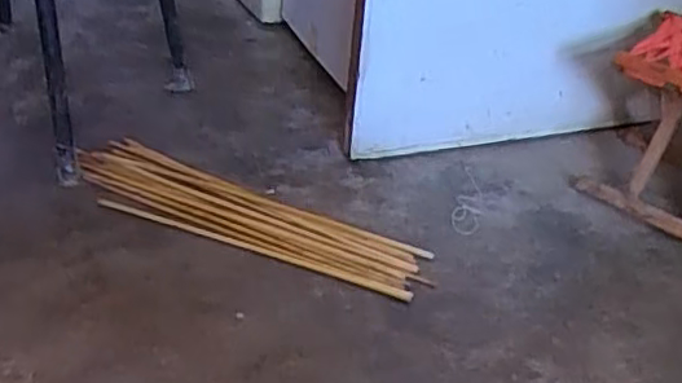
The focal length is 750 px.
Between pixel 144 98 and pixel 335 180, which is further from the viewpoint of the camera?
pixel 144 98

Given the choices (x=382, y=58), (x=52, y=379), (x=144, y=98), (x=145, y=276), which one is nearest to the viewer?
(x=52, y=379)

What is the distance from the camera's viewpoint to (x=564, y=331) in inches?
36.85

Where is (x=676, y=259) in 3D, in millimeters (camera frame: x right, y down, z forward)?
(470, 94, 1039)

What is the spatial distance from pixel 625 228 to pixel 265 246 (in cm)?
52.4

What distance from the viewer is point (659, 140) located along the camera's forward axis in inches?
40.80

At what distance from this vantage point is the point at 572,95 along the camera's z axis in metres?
1.223

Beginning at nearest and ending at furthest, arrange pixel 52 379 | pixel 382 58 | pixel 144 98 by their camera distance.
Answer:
pixel 52 379 < pixel 382 58 < pixel 144 98

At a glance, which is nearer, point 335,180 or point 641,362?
point 641,362

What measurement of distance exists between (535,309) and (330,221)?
309 millimetres

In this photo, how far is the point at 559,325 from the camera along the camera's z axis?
0.954m

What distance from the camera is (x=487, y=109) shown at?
47.88 inches

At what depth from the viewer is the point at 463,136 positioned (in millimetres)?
1240

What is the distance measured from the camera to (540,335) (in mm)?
931

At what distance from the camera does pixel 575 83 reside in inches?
47.92

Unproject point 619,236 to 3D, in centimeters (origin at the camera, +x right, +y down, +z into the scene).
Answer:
(40.5, 6.4, 108.0)

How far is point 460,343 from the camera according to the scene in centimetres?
92.1

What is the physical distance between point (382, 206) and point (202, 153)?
36.8cm

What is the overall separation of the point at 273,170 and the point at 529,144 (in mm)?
440

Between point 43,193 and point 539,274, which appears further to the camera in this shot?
point 43,193

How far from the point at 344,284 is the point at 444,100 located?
36.5cm

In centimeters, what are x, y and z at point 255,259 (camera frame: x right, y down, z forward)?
(-11.6, 9.1, 105.7)

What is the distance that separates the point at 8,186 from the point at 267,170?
39.3 centimetres
